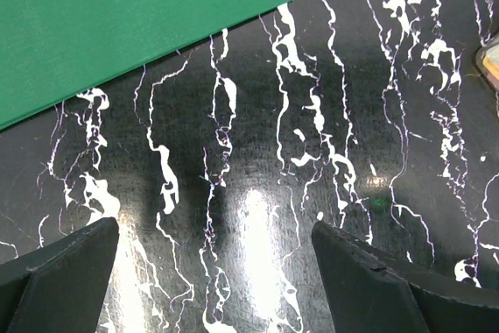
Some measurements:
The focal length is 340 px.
The green sheet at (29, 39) lies to the gripper's left.
The approach depth from the fingertips to the green sheet is about 156 mm.
